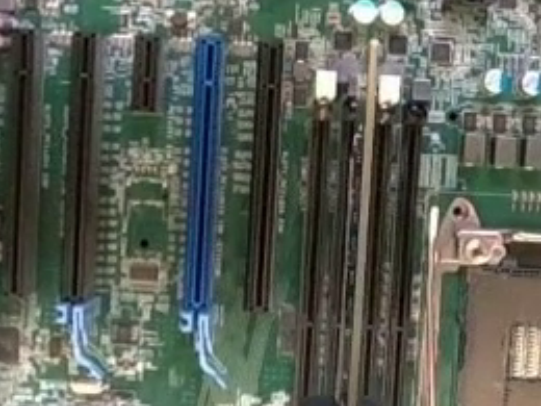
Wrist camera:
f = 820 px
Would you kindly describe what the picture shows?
The picture shows a green circuit board with several long black slots, one blue slot, and part of a metal-framed socket at the right edge.
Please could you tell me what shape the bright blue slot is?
Long, narrow rectangle
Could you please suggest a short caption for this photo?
Close-up of a computer motherboard
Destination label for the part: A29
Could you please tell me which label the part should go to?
The part should go to A29.
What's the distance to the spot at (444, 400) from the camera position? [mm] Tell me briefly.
The camera is separated from the spot at (444, 400) by 282mm.
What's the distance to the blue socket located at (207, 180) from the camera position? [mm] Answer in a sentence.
By my estimate, the blue socket located at (207, 180) is 269mm from the camera.
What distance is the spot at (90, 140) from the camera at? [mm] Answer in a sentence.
The picture puts the spot at (90, 140) at a depth of 268mm.
